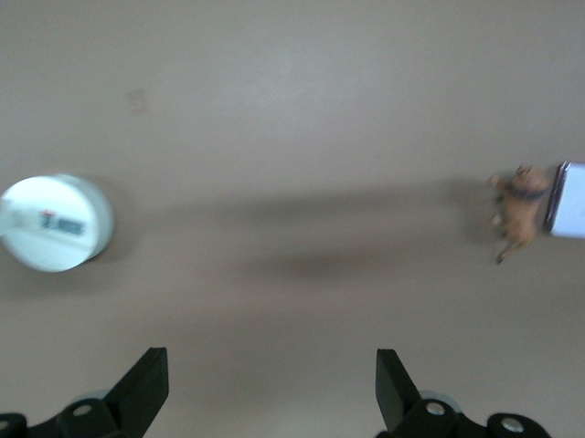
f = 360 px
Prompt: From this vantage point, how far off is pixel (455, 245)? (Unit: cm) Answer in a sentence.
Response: The depth of pixel (455, 245) is 45 cm.

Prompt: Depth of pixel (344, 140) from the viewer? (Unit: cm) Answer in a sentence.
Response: The range from the camera to pixel (344, 140) is 42 cm.

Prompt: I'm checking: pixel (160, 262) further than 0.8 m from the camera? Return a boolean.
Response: false

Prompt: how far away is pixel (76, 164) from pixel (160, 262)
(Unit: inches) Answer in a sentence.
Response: Pixel (76, 164) lies at a distance from pixel (160, 262) of about 6 in.

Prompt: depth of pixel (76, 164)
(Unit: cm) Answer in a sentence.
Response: Relative to the camera, pixel (76, 164) sits at a depth of 44 cm.

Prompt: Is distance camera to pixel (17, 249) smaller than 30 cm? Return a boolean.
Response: false

